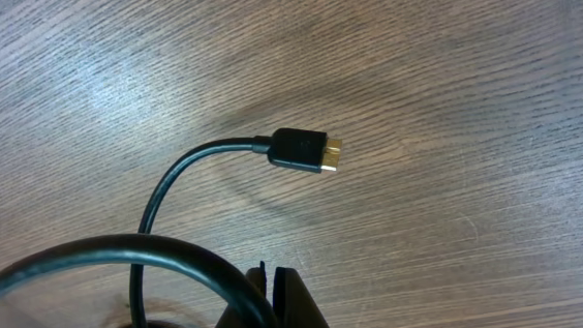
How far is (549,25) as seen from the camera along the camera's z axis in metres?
0.147

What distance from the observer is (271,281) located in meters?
0.226

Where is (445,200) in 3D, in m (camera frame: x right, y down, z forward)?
(0.084, 0.020, 0.187)

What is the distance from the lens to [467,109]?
0.541 ft

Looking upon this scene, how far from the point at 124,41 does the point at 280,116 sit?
8.9cm

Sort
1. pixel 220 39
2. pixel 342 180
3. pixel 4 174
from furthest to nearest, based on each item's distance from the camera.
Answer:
pixel 4 174 → pixel 342 180 → pixel 220 39

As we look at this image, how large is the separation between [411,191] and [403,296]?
0.253ft

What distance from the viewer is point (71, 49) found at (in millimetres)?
170

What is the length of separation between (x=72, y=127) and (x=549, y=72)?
248mm

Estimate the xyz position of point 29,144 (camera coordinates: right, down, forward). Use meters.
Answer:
(-0.162, -0.012, 0.197)

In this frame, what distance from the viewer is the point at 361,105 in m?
0.169

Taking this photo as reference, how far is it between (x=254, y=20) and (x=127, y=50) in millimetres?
69

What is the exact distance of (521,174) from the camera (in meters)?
0.177

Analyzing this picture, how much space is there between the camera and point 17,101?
186 mm

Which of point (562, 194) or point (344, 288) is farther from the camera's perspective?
point (344, 288)

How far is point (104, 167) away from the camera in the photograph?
7.84 inches

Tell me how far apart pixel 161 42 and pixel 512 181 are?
0.193 meters

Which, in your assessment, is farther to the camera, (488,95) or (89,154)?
(89,154)

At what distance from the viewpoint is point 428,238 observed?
199 mm

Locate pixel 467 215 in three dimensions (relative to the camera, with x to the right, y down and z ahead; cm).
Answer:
(9.7, 2.9, 19.0)

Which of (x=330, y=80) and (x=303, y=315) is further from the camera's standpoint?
(x=330, y=80)

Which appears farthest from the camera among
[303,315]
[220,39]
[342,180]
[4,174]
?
[4,174]
